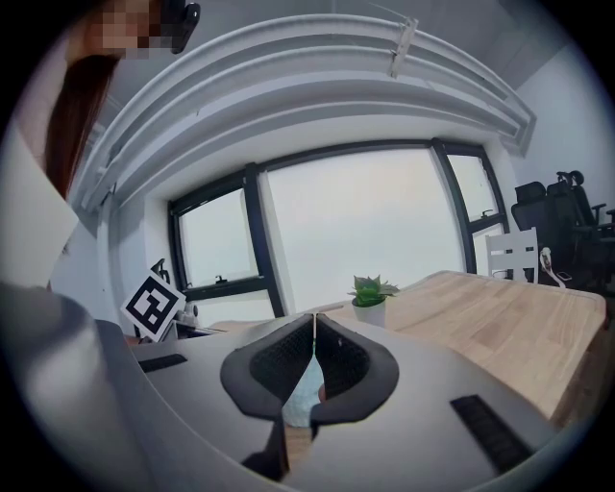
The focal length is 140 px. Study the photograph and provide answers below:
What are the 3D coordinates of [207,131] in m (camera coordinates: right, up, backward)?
(-0.759, 0.810, -0.730)

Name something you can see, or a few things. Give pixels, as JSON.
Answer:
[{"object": "pouch", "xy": [303, 394]}]

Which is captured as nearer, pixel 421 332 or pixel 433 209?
pixel 421 332

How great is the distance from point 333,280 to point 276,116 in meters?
1.186

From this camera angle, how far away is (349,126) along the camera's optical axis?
805 millimetres

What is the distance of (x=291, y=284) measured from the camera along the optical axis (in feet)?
3.428

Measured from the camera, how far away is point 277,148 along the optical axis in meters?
0.903

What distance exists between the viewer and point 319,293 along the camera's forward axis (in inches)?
40.59

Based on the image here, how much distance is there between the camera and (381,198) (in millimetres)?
1032

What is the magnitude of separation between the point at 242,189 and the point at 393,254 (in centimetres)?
126.5

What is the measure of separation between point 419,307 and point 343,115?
108.7 cm

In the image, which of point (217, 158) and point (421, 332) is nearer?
point (421, 332)

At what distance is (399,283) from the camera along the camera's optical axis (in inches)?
39.65

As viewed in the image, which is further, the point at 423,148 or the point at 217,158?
the point at 423,148

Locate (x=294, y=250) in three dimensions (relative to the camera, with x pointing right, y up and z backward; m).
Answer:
(-0.142, -0.039, -1.048)

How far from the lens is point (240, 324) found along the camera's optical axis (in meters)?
0.650

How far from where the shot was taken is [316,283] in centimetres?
103.4

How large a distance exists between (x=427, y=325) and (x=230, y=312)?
1257 millimetres
